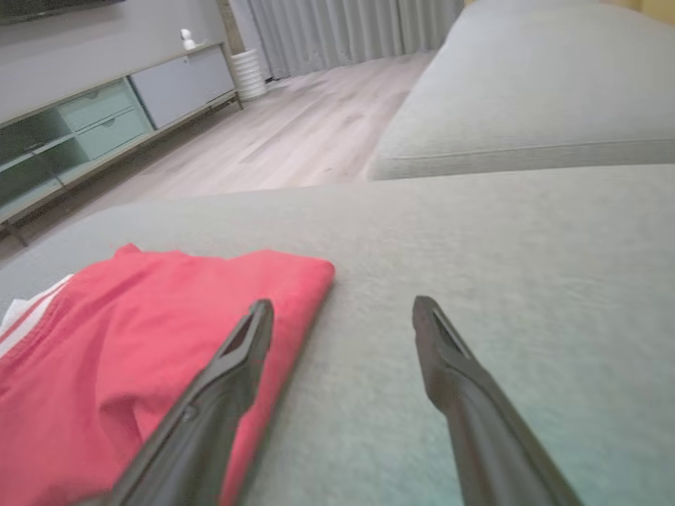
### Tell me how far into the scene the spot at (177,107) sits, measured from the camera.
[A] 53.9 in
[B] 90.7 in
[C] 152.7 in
B

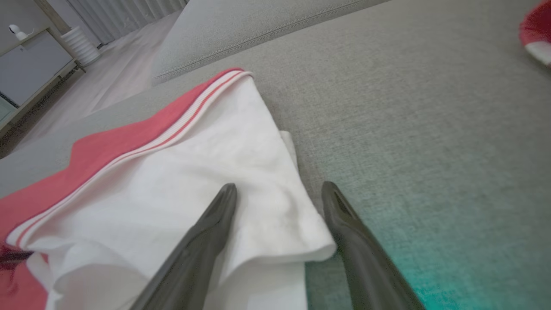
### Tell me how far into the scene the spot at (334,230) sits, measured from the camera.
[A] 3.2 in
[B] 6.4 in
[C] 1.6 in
A

